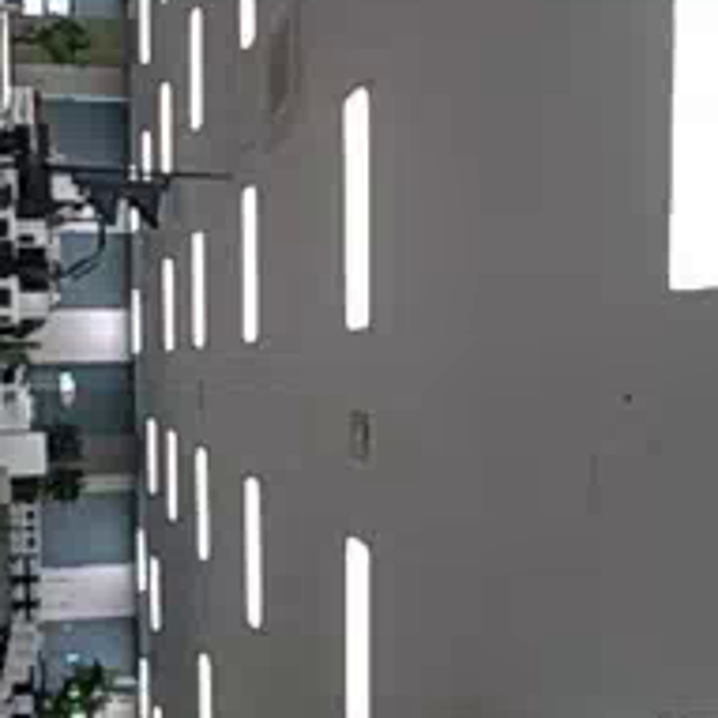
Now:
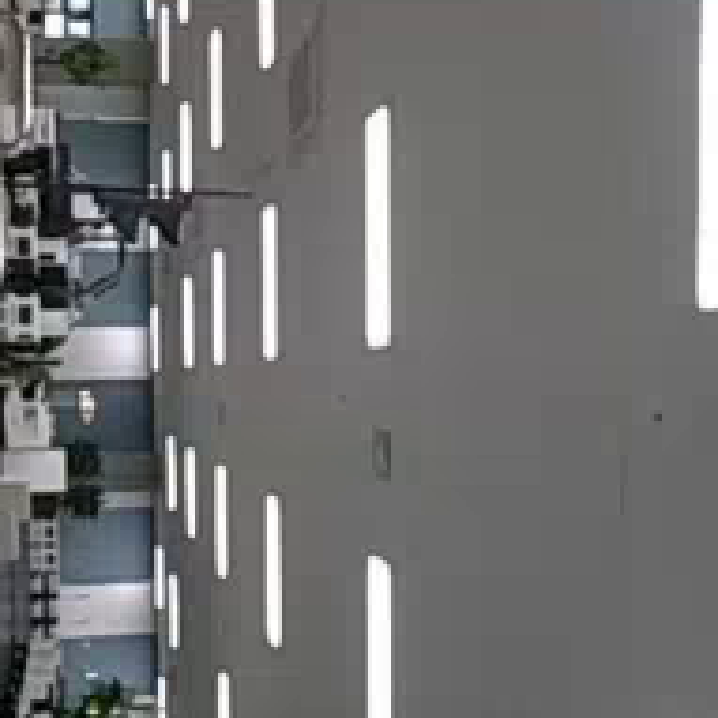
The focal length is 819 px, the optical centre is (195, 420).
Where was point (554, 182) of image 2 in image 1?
[530, 164]
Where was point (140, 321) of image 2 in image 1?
[121, 303]
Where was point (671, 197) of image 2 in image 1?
[644, 179]
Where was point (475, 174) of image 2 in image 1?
[453, 156]
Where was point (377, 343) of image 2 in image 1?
[356, 325]
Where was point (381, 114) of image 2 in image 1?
[360, 97]
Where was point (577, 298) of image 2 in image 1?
[551, 280]
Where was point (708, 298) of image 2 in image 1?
[678, 279]
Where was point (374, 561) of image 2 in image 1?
[352, 544]
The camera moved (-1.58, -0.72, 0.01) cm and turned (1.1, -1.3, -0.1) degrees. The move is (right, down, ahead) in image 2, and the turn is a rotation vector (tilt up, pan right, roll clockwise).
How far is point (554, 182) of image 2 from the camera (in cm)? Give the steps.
Same point in image 1: (530, 164)
Lens distortion: small
Corrected for the turn = (530, 164) rotated by (-1.1, 1.3, 0.1) degrees = (550, 179)
Parallax in x = 550 - 554 = -4 px, too small to triangulate
Estimated depth ~ 280.8 cm
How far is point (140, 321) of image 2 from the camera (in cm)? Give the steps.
Same point in image 1: (121, 303)
Lens distortion: small
Corrected for the turn = (121, 303) rotated by (-1.1, 1.3, 0.1) degrees = (140, 319)
Parallax in y = 319 - 321 = -2 px, too small to triangulate
Estimated depth ~ 1178.3 cm
